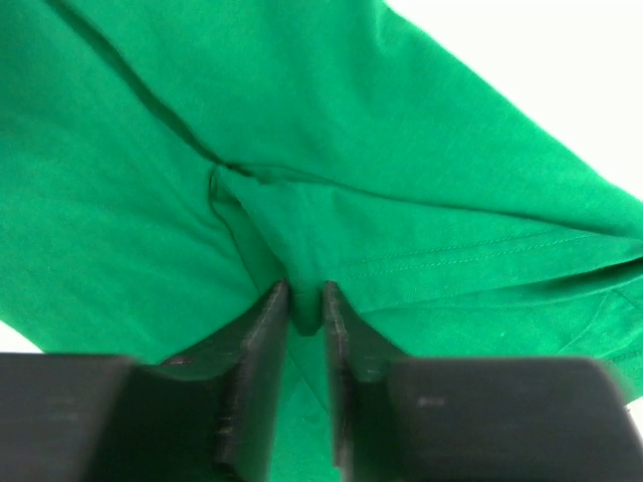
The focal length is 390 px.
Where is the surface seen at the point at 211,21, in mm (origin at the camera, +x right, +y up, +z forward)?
(-42, 86, 148)

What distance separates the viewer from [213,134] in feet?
0.511

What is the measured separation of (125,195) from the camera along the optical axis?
6.24 inches

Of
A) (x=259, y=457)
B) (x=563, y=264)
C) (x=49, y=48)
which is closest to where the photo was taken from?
(x=259, y=457)

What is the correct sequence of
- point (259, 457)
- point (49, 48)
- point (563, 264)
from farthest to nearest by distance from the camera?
point (563, 264)
point (49, 48)
point (259, 457)

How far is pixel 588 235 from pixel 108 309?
8.21 inches

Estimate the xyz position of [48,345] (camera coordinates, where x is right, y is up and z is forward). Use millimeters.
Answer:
(-115, -42, 164)

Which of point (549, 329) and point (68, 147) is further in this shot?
point (549, 329)

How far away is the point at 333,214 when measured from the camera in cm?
16.0

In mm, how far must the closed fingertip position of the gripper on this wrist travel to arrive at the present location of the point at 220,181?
55

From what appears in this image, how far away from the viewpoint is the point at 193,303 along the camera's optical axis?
0.167m

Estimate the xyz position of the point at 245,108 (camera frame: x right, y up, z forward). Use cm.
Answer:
(-3.0, 5.5, 15.5)

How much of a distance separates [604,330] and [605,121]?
0.320 ft

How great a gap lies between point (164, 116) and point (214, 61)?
0.096ft

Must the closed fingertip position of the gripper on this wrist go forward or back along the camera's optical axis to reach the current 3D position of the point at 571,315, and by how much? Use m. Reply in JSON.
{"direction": "forward", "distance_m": 0.028}

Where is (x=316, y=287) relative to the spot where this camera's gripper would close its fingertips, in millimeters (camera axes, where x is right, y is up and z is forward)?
(4, 1, 6)

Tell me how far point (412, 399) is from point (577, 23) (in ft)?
0.684

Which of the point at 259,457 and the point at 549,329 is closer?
the point at 259,457

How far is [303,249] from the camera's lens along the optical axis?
0.505ft

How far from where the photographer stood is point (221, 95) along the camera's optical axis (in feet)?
0.503

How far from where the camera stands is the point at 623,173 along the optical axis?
0.187 meters

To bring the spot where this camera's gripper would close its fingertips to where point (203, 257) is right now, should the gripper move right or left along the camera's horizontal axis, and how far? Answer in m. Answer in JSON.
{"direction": "left", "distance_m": 0.043}

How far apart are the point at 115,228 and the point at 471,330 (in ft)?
0.526

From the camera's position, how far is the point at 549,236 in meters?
0.169

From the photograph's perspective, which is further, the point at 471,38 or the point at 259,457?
the point at 471,38

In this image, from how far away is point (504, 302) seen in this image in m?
0.174

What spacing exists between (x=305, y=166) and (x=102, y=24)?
0.302 ft
